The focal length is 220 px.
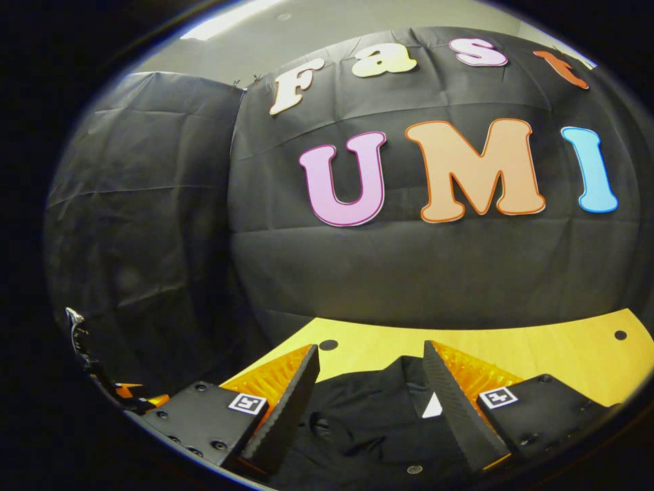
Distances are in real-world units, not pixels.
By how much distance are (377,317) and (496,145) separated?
684 mm

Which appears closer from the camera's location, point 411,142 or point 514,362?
point 514,362

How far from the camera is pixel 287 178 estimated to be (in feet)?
2.563

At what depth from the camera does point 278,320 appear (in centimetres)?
92.8

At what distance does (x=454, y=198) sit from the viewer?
49.8 centimetres

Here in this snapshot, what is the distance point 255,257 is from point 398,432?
2.806 ft

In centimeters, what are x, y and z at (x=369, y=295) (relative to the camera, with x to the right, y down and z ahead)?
(13.1, 17.6, 67.5)

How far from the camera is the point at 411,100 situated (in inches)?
19.76

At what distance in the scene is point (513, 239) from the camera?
427mm

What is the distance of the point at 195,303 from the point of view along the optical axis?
0.812 metres

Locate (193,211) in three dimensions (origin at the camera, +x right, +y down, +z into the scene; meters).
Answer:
(-0.570, -0.174, 0.822)

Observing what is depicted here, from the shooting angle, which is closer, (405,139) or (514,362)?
(514,362)

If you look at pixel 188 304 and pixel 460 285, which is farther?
pixel 188 304

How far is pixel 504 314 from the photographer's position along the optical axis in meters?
0.454

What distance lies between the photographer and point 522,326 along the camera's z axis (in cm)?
41.9

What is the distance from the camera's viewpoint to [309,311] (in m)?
0.819

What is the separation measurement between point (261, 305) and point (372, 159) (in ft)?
2.671

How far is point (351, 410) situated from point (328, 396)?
0.069 metres

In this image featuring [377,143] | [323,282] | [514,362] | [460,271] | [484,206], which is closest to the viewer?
[514,362]

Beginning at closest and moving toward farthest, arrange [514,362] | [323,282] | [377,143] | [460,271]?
[514,362]
[460,271]
[377,143]
[323,282]

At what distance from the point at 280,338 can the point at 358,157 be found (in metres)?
0.908

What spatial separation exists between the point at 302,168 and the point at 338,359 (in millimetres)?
684

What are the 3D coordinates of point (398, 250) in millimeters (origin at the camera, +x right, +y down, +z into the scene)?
(198, 13, 604)
